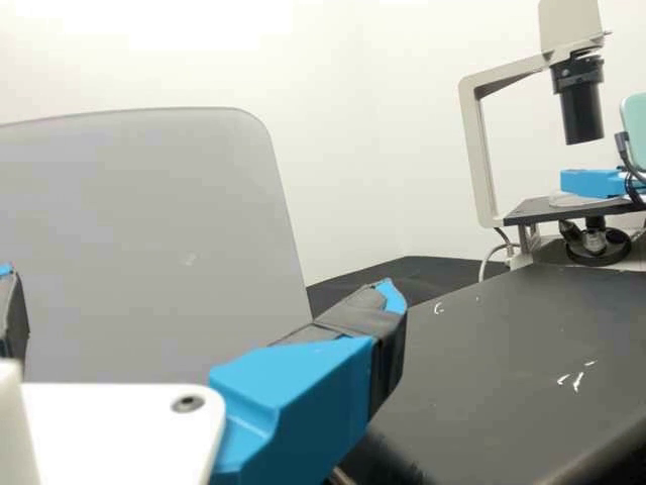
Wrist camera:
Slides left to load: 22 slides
**distance camera the spot at pixel <314, 27>
I need it in mm. Tell me briefly.**
The camera is 1254 millimeters from the spot at pixel <314, 27>.

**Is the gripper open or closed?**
It is open.

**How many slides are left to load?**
22 slides

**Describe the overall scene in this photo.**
A gripper with blue and black fingers is in the foreground, in front of a large grey panel. To the right, a pale-framed microscope stands by a black tabletop with a few white marks on it. The walls behind are plain and pale.

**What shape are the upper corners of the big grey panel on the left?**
The visible upper corner of the grey panel is rounded.

**How far apart are the spot at pixel <194, 182> and the black slab at <525, 355> in real space, point to point in mm? Tell me briefly.**
roughly 297 millimeters

**How long would a straight line from the spot at pixel <436, 351> to the spot at pixel <314, 27> be in mm? Tell me briefly.**
My estimate is 1141 millimeters.

**i need the depth for the black slab at <525, 355>
I need it in mm. Tell me briefly.**
Approximately 304 millimeters.

